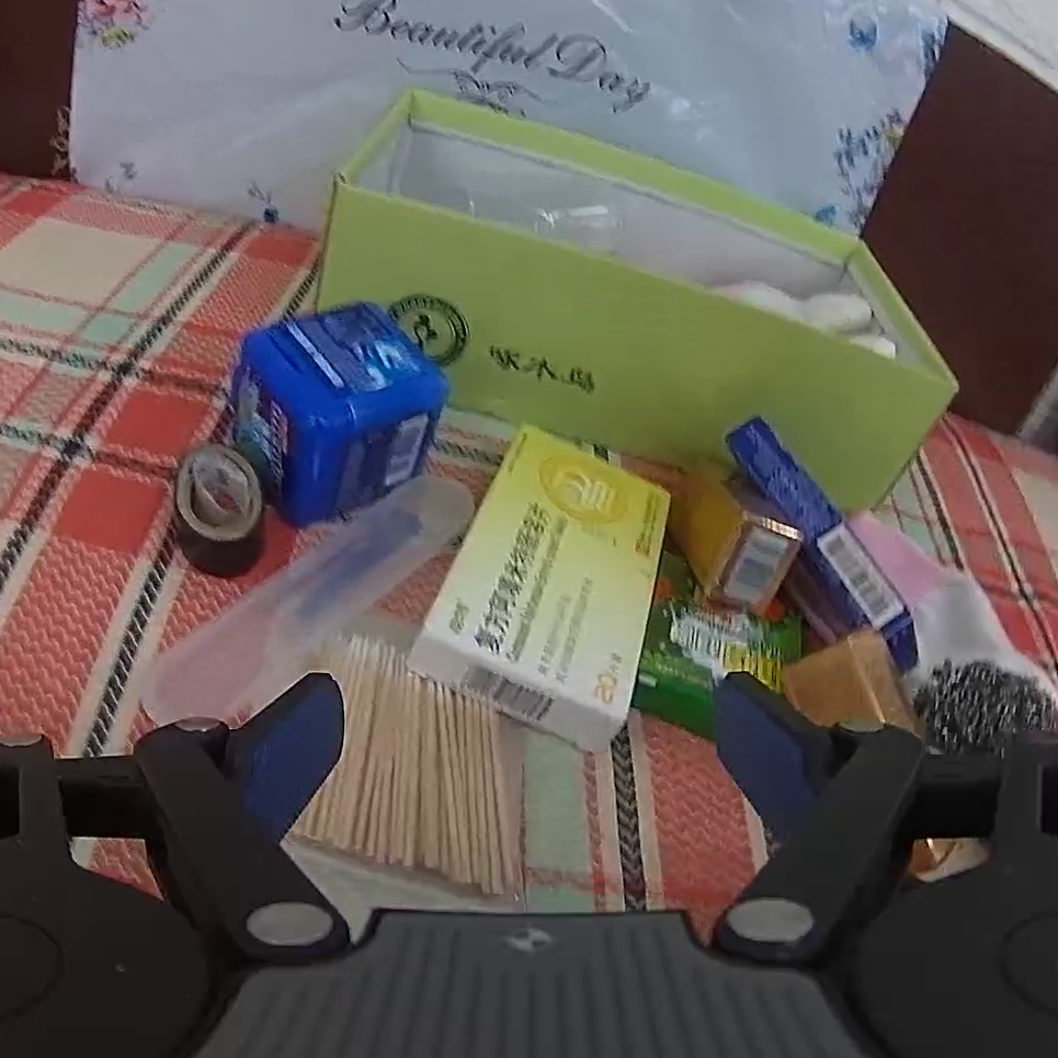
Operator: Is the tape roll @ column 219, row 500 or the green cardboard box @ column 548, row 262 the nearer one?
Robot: The tape roll.
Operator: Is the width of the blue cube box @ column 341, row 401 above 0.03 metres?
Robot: Yes.
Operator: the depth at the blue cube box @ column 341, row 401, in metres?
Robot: About 0.250 metres.
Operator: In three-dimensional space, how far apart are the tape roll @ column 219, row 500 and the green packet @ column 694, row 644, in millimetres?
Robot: About 163 millimetres.
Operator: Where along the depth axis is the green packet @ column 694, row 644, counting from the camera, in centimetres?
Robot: About 26.4 centimetres.
